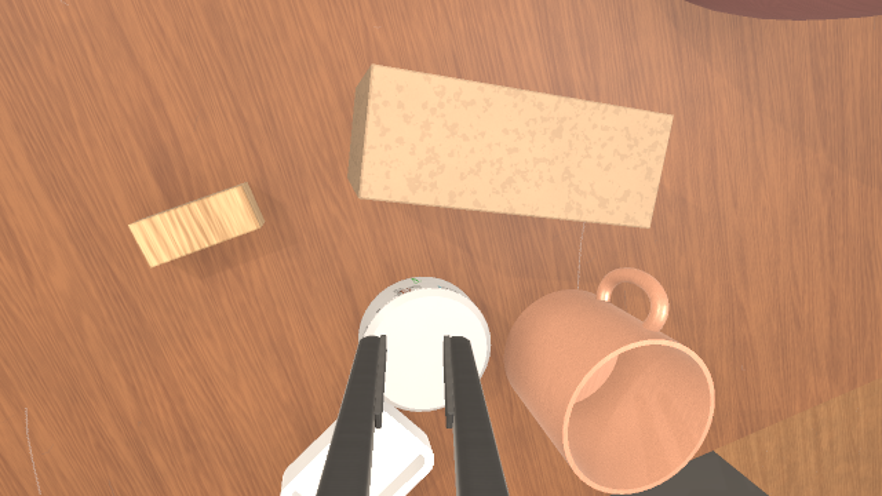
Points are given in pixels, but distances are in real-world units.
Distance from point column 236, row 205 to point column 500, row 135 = 15.8 centimeters
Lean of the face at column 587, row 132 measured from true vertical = 90 deg
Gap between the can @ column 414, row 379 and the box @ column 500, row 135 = 6.0 centimeters
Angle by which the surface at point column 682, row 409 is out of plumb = 0 deg
